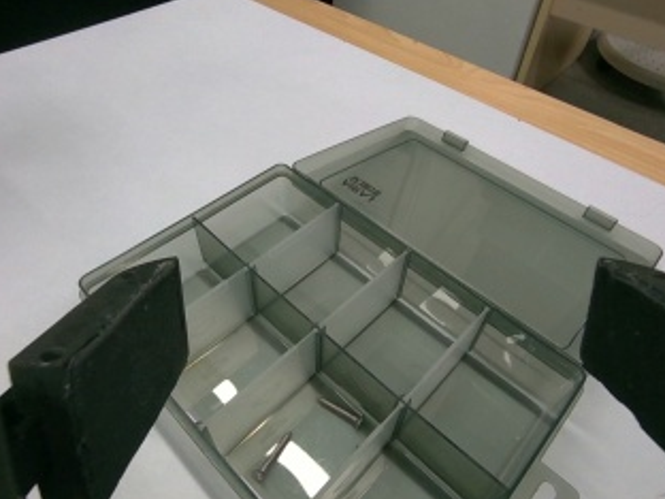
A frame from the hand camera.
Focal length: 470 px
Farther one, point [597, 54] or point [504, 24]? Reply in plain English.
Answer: The more distant is point [597, 54].
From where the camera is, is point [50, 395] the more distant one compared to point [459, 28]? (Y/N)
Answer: N
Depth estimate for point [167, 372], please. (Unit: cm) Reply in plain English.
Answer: 8.7 cm from the camera.
